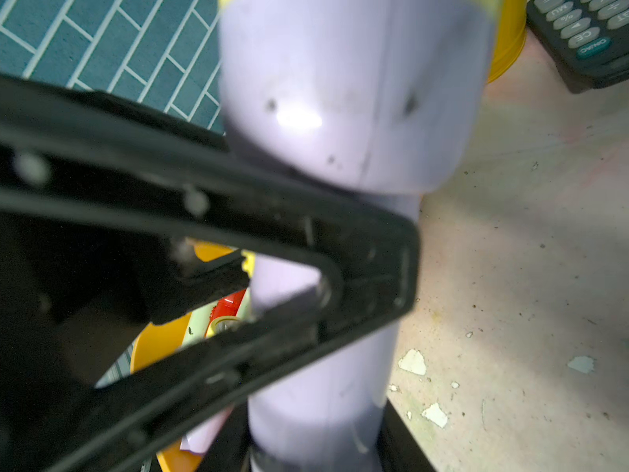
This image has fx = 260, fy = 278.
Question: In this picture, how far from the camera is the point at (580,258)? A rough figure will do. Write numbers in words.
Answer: nineteen centimetres

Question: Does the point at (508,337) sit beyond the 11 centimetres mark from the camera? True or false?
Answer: true

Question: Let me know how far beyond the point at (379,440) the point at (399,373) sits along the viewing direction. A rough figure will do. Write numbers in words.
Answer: fifteen centimetres

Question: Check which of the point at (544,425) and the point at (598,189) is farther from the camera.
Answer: the point at (598,189)

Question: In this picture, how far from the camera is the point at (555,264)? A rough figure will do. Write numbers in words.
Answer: nineteen centimetres

